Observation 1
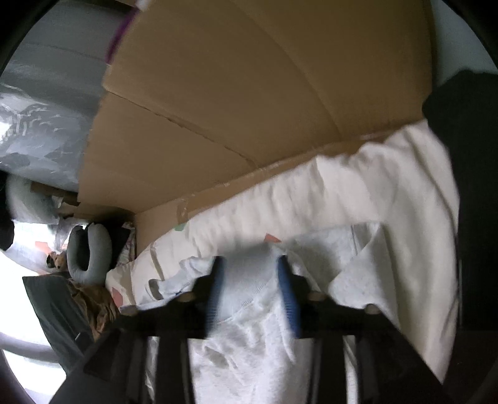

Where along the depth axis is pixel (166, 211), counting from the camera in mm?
418 millimeters
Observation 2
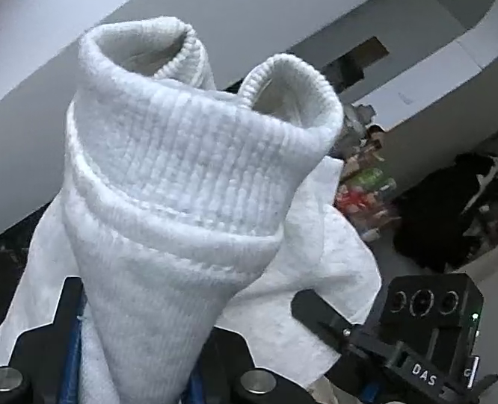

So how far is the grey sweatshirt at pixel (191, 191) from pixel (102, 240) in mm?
17 millimeters
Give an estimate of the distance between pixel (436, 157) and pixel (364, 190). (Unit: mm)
1793 millimeters
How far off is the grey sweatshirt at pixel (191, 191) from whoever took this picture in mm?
69 millimeters
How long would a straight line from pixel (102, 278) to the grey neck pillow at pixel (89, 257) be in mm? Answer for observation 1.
119 millimeters
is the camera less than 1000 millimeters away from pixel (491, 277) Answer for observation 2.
nope
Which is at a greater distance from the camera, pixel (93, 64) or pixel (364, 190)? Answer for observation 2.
pixel (364, 190)
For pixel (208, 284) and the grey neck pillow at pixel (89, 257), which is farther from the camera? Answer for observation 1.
the grey neck pillow at pixel (89, 257)
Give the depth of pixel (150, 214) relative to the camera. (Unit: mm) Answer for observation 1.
483 millimeters
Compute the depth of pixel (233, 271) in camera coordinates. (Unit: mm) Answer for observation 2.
75 millimeters
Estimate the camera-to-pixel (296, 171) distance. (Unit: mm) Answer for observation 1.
202 millimeters
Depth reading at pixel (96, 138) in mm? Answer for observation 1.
174 millimeters
